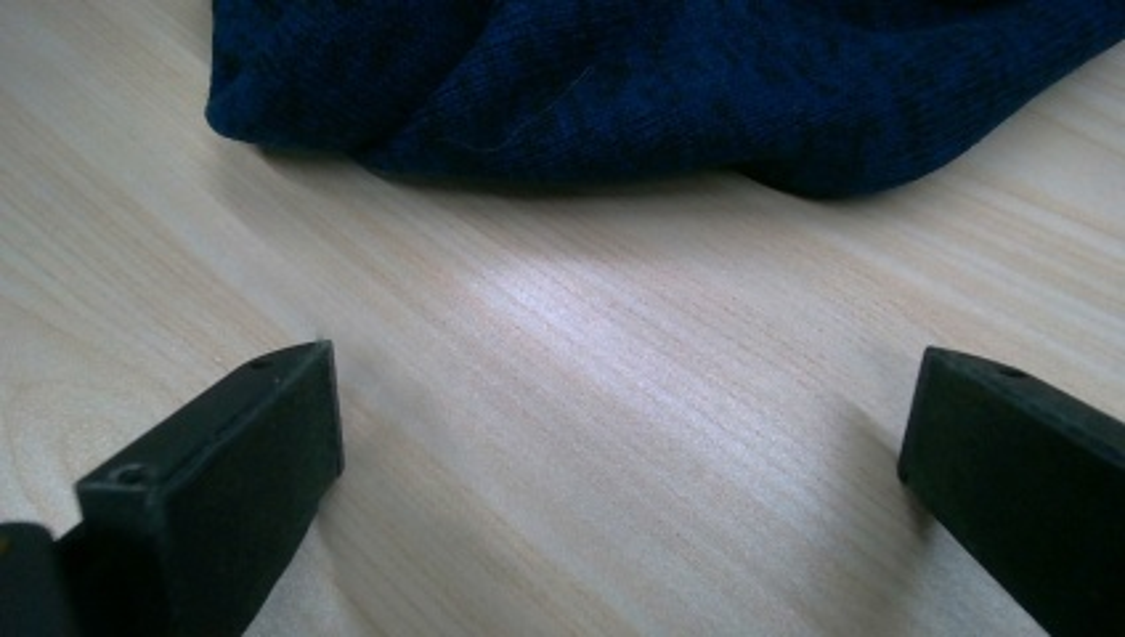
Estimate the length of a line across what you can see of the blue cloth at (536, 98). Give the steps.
Actual span ≈ 17.0 cm
Edges: (210, 98), (1030, 98)
Span in pixels = 1030 - 210 = 820 px
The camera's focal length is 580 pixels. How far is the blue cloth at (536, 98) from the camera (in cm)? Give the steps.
Depth = focal length × actual span / span in pixels = 580 × 17.0 / 820 = 12.0 cm
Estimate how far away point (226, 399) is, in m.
0.065
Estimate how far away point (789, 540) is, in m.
0.094
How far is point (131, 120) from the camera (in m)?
0.134
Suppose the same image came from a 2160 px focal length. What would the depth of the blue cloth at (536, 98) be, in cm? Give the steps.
Depth = focal length × actual span / span in pixels = 2160 × 17.0 / 820 = 44.8 cm
